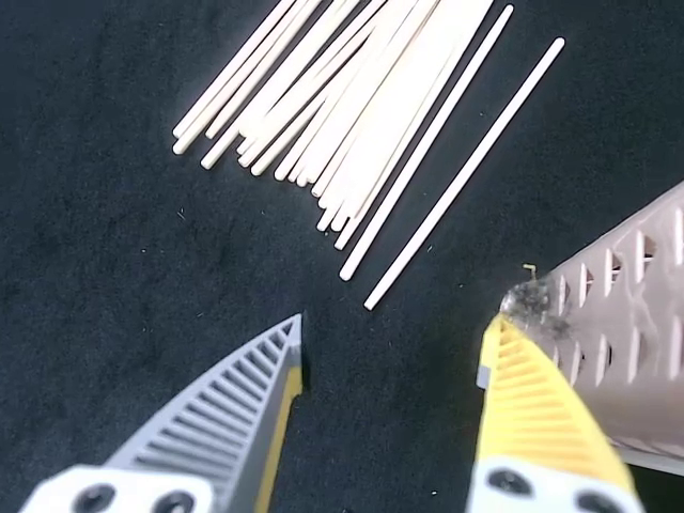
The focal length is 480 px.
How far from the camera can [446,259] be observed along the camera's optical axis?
0.798 feet

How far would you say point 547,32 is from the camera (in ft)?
0.928

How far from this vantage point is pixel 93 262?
24.1 cm

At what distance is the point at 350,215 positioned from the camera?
24.7cm

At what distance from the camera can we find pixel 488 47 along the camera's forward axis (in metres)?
0.277

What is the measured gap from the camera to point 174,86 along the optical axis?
27.0 cm

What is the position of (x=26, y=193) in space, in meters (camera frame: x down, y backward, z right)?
(-0.029, -0.250, -0.156)

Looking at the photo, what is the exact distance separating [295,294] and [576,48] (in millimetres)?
214

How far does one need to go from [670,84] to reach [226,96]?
0.250 metres

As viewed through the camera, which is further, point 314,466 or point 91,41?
point 91,41

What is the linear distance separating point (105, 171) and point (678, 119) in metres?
0.312

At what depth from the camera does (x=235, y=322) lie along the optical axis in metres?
0.233

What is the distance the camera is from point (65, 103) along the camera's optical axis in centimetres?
26.6

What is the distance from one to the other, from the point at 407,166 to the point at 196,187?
4.37 inches

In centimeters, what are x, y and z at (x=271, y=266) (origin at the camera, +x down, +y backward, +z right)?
(0.8, -24.1, -2.9)

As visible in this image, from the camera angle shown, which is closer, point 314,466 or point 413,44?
point 314,466

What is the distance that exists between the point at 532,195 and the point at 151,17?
0.236 metres

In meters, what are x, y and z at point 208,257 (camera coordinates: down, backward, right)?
(0.003, -0.242, -0.060)

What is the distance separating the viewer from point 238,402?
0.327 feet

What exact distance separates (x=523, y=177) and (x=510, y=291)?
62mm
